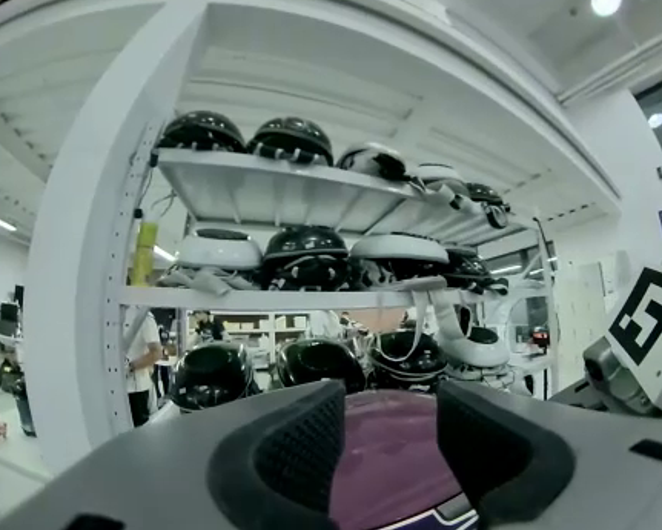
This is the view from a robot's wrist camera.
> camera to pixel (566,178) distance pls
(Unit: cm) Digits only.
162.9
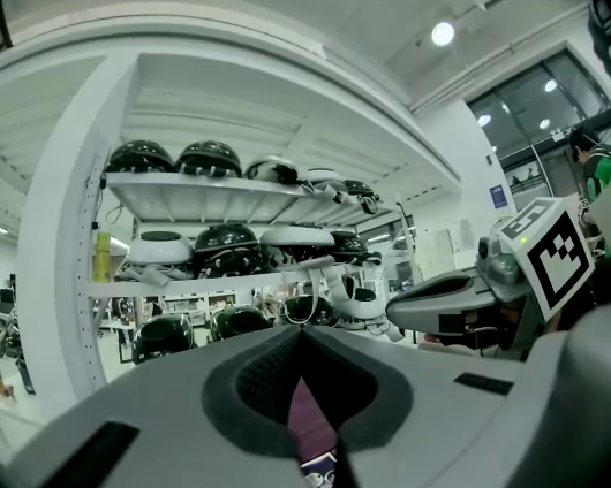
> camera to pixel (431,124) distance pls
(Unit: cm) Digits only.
328.4
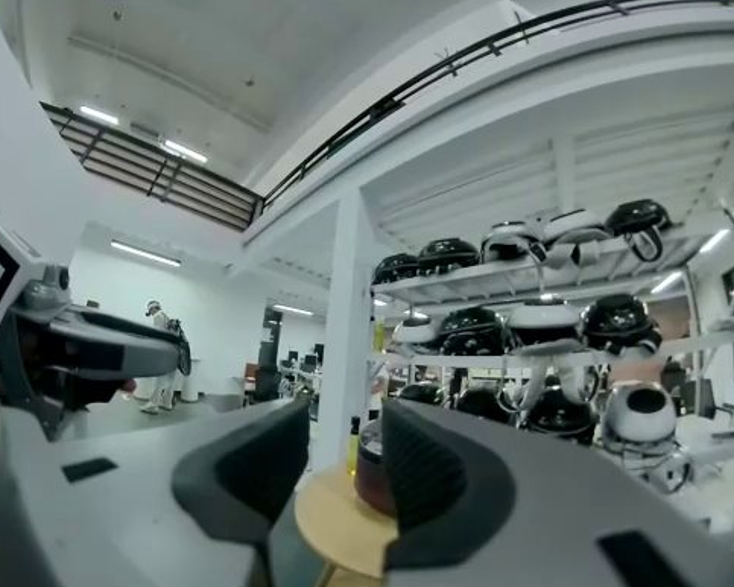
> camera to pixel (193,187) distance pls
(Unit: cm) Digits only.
280.1
